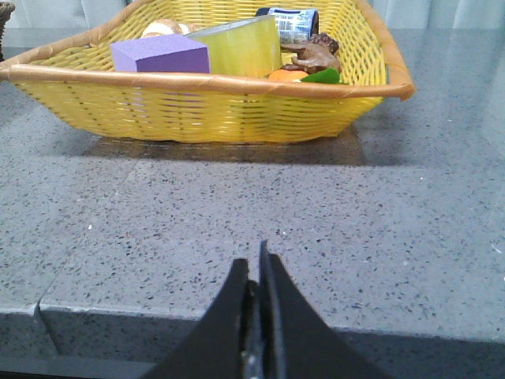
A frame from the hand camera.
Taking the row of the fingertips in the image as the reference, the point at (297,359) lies below it.
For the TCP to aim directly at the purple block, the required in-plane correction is 0.062 m to the left and 0.057 m up.
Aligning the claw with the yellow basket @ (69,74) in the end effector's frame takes 0.126 m to the left and 0.045 m up.
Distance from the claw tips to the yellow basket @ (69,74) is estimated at 0.218 m.
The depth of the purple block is 0.298 m.
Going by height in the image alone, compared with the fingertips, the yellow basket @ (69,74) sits higher.
